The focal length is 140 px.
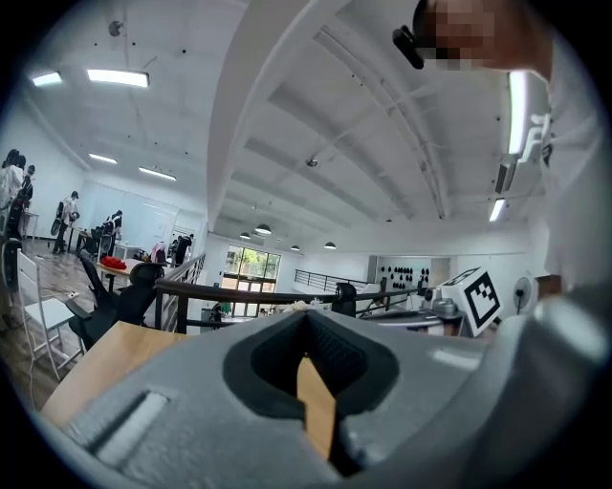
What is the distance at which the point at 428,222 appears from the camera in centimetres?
465.1

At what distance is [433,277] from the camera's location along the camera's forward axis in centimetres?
516.0

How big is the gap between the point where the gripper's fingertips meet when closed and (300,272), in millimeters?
7762

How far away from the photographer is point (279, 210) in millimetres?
6260

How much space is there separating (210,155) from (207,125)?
2.227 metres

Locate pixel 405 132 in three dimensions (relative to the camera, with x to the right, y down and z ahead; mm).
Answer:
(1588, -1721, 1673)

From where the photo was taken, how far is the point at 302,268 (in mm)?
7639

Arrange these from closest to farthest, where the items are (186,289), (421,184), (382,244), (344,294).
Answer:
(186,289) → (344,294) → (421,184) → (382,244)

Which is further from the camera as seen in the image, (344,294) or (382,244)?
(382,244)

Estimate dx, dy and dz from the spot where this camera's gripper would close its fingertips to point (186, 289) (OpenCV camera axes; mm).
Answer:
(-713, 239, 586)

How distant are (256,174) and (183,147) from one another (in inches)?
90.78

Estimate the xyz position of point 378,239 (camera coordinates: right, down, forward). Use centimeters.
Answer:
(324.3, -8.0, 600.9)

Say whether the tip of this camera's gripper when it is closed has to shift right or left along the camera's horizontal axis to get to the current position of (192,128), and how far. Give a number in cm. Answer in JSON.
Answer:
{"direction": "left", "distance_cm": 255.5}

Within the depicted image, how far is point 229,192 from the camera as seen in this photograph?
16.789ft

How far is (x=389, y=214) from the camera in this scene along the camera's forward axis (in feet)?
17.588

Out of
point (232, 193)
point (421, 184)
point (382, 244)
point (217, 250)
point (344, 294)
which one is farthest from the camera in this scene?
point (217, 250)

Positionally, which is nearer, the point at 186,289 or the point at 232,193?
the point at 186,289

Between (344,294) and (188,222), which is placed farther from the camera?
(188,222)

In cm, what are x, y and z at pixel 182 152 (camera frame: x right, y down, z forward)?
(-354.1, -256.5, 300.3)

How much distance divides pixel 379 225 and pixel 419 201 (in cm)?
231.2

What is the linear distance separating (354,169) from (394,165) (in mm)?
972

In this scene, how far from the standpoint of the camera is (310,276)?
7376 millimetres

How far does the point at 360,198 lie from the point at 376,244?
8.075 ft

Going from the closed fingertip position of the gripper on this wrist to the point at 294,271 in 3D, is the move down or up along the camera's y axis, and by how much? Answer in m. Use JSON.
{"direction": "down", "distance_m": 1.590}

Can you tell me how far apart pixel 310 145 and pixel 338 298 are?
303.9 centimetres

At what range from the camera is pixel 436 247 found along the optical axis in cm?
435.0

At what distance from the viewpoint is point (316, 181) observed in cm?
401.5
